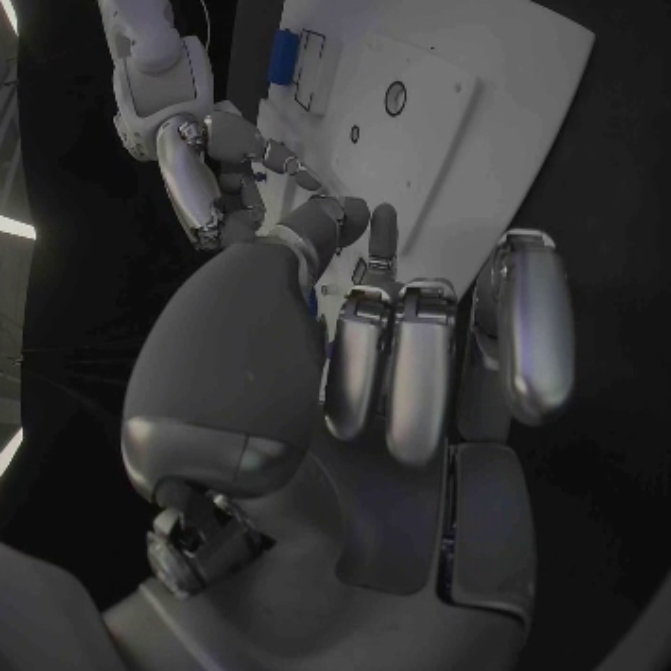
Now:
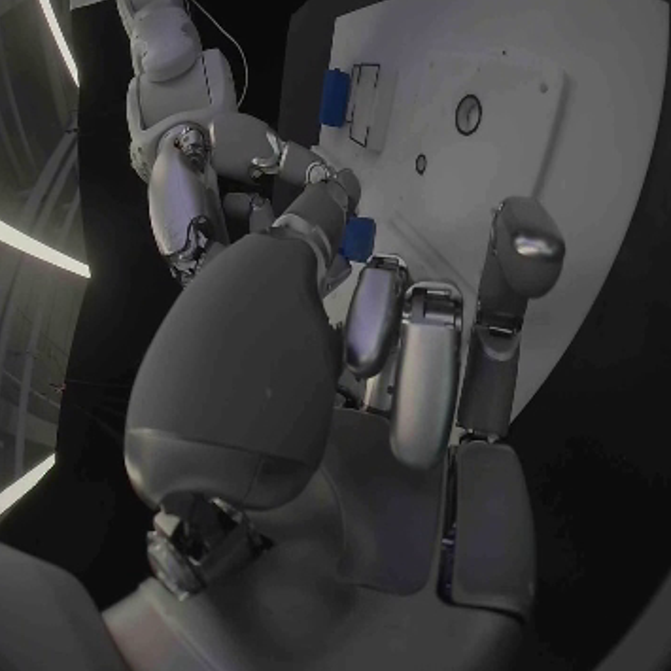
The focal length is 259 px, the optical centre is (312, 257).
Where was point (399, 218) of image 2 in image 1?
[335, 178]
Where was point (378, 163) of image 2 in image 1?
[320, 127]
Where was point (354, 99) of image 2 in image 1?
[301, 62]
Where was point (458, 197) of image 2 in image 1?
[382, 168]
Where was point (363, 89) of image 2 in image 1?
[310, 56]
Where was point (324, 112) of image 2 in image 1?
[273, 70]
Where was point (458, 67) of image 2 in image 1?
[392, 54]
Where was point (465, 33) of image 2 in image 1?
[403, 22]
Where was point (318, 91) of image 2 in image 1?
[267, 46]
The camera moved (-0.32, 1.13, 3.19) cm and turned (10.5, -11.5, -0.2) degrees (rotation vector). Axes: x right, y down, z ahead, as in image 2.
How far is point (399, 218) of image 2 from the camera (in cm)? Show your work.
Match in image 1: (335, 178)
Lens distortion: too large to triangulate
Depth ≈ 21.8 cm
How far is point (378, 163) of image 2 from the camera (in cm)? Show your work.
Match in image 1: (320, 127)
Lens distortion: too large to triangulate
Depth ≈ 24.9 cm
